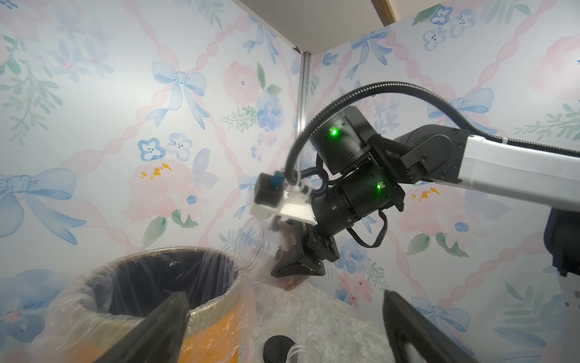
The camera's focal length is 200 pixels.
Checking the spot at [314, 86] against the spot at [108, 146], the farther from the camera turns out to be the spot at [314, 86].
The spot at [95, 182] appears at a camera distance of 45.7cm.
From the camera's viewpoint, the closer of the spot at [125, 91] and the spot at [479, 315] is the spot at [125, 91].
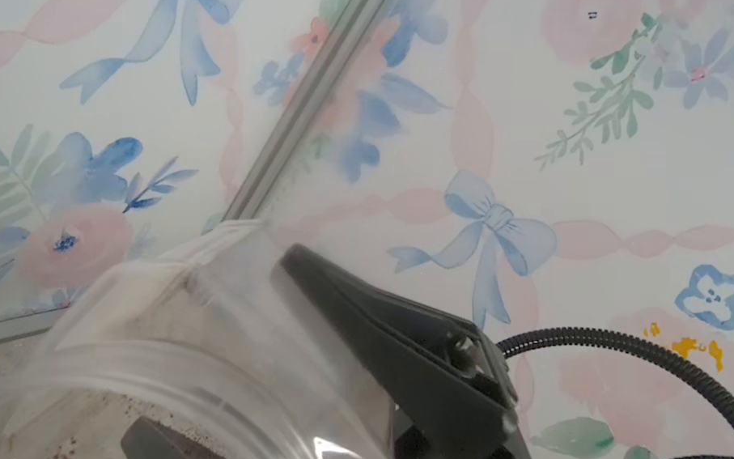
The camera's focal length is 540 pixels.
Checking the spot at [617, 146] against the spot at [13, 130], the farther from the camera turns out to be the spot at [617, 146].
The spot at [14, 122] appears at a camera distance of 45.3cm.
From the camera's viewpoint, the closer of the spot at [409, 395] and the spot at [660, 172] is the spot at [409, 395].
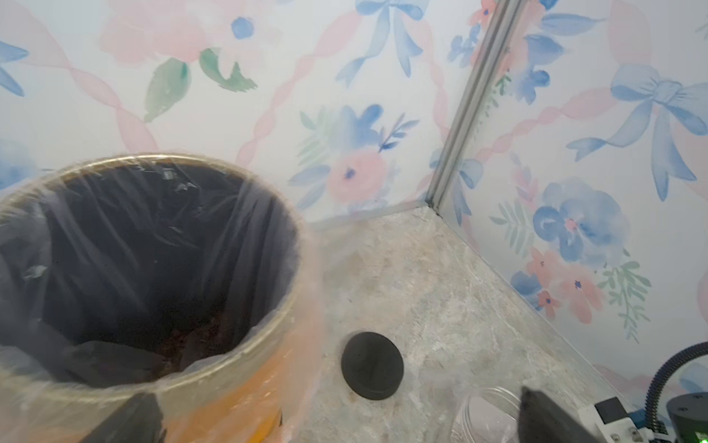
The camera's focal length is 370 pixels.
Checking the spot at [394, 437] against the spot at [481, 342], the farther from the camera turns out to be the spot at [481, 342].
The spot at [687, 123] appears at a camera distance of 51.1cm.
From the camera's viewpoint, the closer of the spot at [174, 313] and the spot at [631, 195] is the spot at [174, 313].
